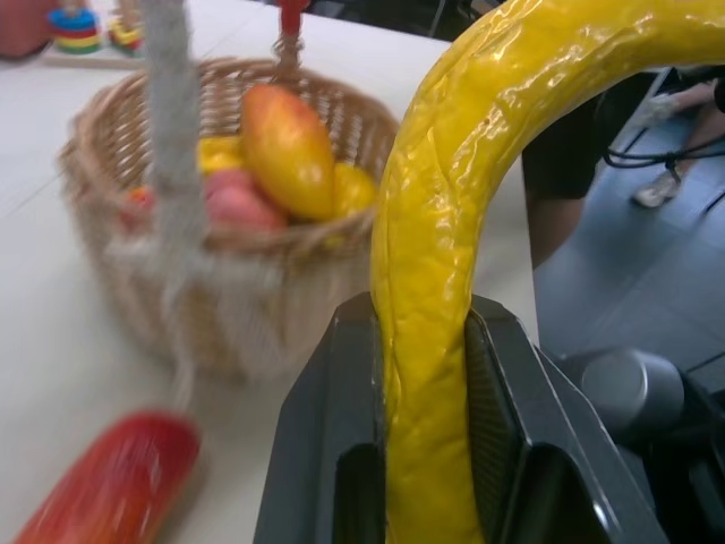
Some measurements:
Give me the range from the camera to the mango-like fruit @ [108, 489].
Answer: About 18.2 cm
Tell which is farther away: the surface at [420, 237] or the surface at [97, 506].
Answer: The surface at [97, 506]
Tell me the distance between the camera and the surface at [172, 26].
Answer: About 12.4 cm
i need the depth for the surface at [279, 320]
Answer: About 20.0 cm
Please compare the surface at [545, 108] and the surface at [306, 296] and say which is nearer to the camera.
Answer: The surface at [545, 108]
What's the 3D distance the surface at [97, 506] to the surface at [545, 108]?
Answer: About 20.9 cm
Find the distance between the surface at [420, 237] and the mango-like fruit @ [108, 489].
Answer: About 18.2 cm
Please report the distance between the lens and the surface at [120, 128].
Answer: About 25.3 cm
